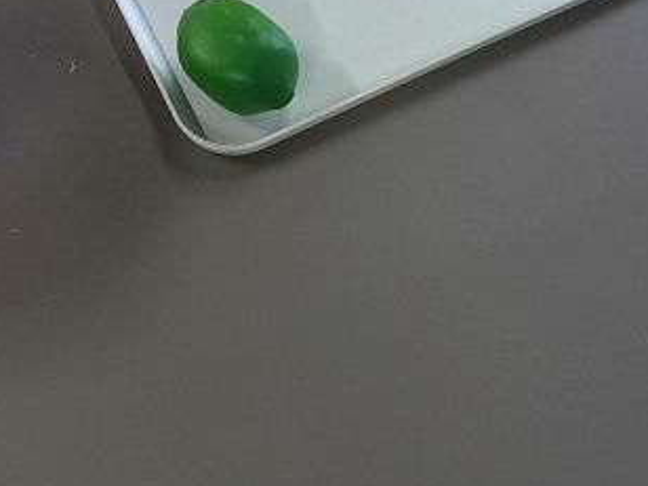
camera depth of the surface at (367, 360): 46.4 cm
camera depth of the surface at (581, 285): 47.5 cm
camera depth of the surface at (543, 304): 47.2 cm
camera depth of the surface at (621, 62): 52.2 cm
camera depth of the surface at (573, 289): 47.4 cm
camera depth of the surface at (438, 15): 53.3 cm
